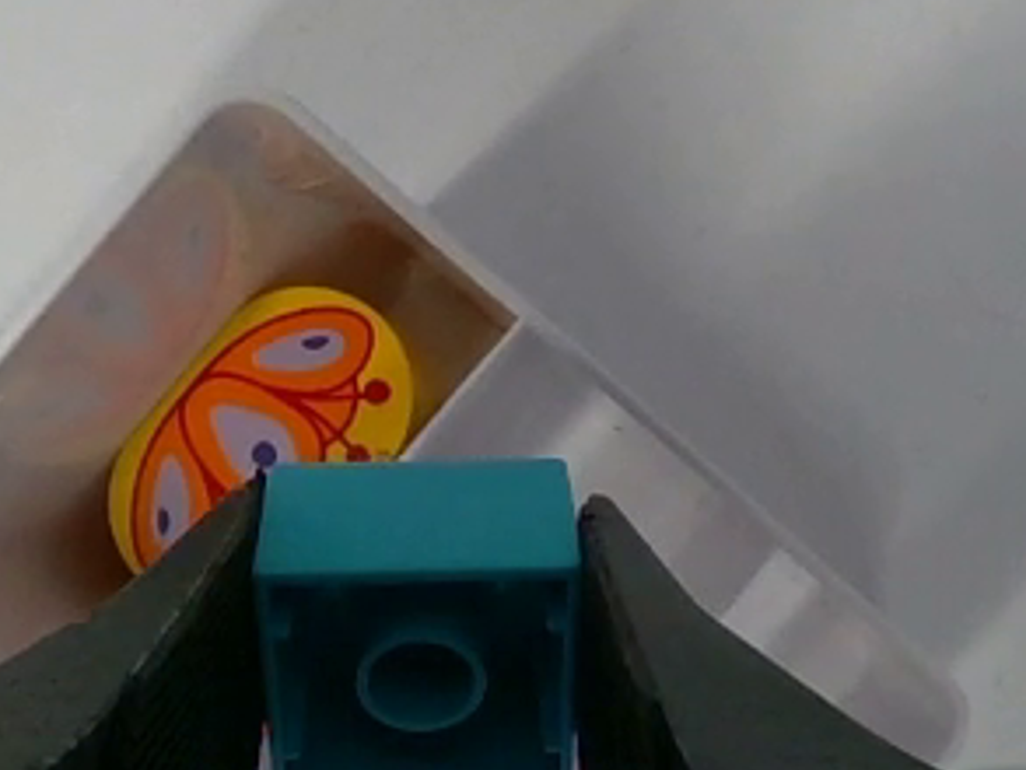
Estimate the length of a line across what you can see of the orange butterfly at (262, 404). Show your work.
Real span ≈ 5.7 cm
Opposite edges: (112, 473), (399, 343)
Span in pixels = √((399 - 112)² + (473 - 343)²) = 315 px
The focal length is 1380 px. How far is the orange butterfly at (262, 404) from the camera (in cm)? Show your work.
Distance from the camera = focal length · real span / span in pixels = 1380 · 5.7 / 315 = 25.0 cm
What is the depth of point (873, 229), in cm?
29.8
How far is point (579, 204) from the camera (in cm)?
30.5
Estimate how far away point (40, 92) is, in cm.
32.0
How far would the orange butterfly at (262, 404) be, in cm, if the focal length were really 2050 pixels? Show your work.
Distance from the camera = focal length · real span / span in pixels = 2050 · 5.7 / 315 = 37.1 cm
